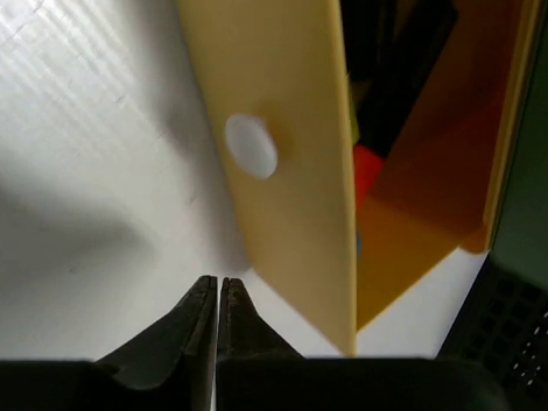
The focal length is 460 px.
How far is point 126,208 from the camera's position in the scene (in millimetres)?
164

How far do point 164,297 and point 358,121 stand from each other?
115 millimetres

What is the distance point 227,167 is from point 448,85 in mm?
152

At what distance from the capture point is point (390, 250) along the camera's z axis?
221mm

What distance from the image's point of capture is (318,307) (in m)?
0.18

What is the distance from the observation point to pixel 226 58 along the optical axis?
0.452ft

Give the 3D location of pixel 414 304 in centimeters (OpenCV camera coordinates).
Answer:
(11.7, 8.3, 38.6)

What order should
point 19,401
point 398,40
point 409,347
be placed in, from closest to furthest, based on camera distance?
1. point 19,401
2. point 398,40
3. point 409,347

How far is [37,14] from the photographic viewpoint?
0.12 m

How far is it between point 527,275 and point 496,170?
4.8 centimetres

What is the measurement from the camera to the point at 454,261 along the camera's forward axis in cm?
40.8

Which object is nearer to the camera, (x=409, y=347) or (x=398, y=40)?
(x=398, y=40)

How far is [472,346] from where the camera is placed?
0.47 metres

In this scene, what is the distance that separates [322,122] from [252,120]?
0.03m

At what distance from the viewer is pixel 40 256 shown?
147mm

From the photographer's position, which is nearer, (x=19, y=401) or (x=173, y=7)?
(x=19, y=401)

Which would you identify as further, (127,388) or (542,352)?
(542,352)

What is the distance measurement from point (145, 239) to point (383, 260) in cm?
11.0

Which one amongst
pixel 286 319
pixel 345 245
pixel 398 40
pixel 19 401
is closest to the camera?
pixel 19 401

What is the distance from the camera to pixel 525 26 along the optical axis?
14.7 cm

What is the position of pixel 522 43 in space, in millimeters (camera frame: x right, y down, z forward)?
(77, -50, 151)

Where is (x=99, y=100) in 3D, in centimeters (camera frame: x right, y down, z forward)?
(-5.5, -3.3, 14.2)

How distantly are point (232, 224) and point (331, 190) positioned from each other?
0.274 ft
